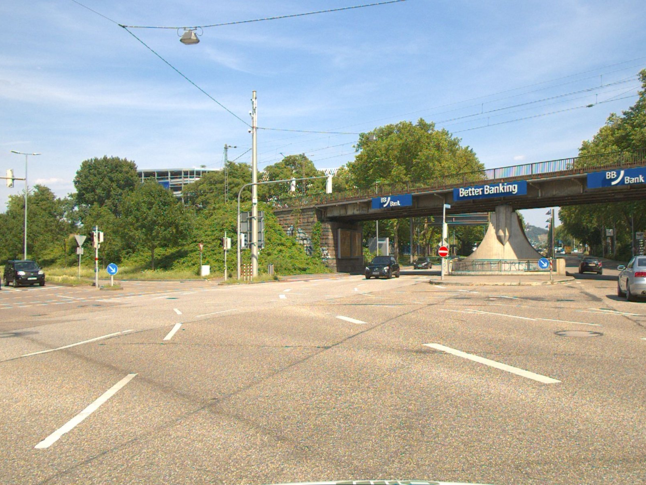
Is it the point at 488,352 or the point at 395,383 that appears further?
the point at 488,352

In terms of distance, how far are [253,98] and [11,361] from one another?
39705mm

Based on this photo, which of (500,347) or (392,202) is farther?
(392,202)

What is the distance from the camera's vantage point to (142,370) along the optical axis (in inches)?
314

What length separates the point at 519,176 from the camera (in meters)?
45.5

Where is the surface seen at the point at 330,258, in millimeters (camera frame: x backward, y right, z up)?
(-62668, 711, -1421)

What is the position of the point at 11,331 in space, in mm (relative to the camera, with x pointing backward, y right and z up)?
(-13853, -6466, -1757)

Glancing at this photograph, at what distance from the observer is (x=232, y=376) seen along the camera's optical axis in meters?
7.49

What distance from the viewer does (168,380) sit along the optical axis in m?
7.30

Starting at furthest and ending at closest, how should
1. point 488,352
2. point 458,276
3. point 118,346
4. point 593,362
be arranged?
point 458,276 → point 118,346 → point 488,352 → point 593,362

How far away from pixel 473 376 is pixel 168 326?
725 cm

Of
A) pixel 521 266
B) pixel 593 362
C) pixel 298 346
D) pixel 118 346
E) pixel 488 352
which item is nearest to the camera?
pixel 593 362

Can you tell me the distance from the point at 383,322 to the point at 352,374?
503 centimetres

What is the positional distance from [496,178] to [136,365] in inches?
1651

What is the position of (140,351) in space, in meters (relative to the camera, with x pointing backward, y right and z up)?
(-9.64, -2.66, -1.51)

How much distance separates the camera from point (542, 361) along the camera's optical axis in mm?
7866

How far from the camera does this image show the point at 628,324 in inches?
455

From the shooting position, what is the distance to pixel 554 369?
24.1ft

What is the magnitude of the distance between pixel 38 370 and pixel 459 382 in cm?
522

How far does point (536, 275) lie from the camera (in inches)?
1529

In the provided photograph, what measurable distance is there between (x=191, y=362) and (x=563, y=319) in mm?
7359

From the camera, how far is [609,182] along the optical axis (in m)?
38.7

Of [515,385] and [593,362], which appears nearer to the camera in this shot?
[515,385]
